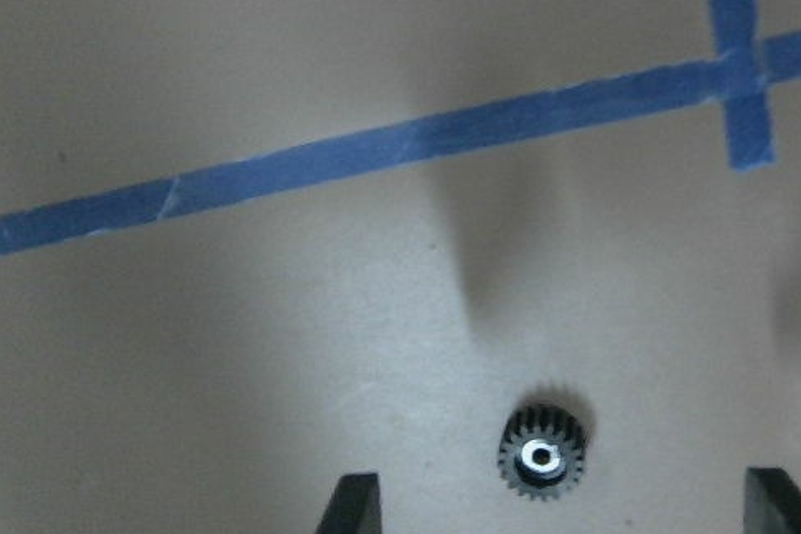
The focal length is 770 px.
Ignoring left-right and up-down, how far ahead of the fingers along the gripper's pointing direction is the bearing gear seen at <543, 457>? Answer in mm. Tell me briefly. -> 33 mm along the approach axis.
